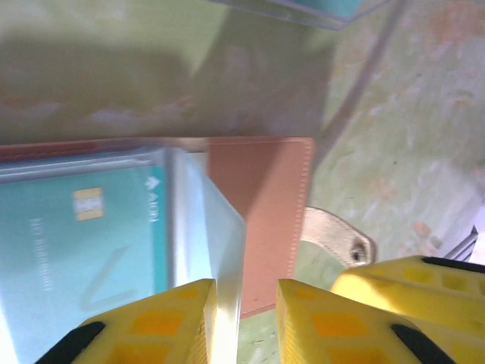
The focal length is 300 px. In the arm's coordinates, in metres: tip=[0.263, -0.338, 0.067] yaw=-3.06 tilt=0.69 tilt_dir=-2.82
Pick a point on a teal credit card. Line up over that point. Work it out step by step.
Teal credit card: pixel (83, 236)
Spot straight below the gripper: (188, 227)
Offset right in the image ≈ -0.038 m
Offset up in the image ≈ 0.009 m, after correcting for the viewing angle (in raw pixels, the point is below the landing spot)
Image right, in the arm's axes = (cos(yaw), sin(yaw)) = (cos(-3.06), sin(-3.06)) = (-0.997, -0.082)
Image up, in the arm's axes = (-sin(yaw), cos(yaw)) = (0.082, -0.997)
Move = offset right × image right + offset up × image up = -0.038 × (-0.997, -0.082) + 0.009 × (0.082, -0.997) = (0.039, -0.006) m
New position = tip + move = (0.263, -0.338) + (0.039, -0.006) = (0.302, -0.344) m
Length of the move = √(0.039² + (-0.006)²) = 0.039 m
Already lined up (within 0.02 m)? 0.039 ≥ 0.02, so no
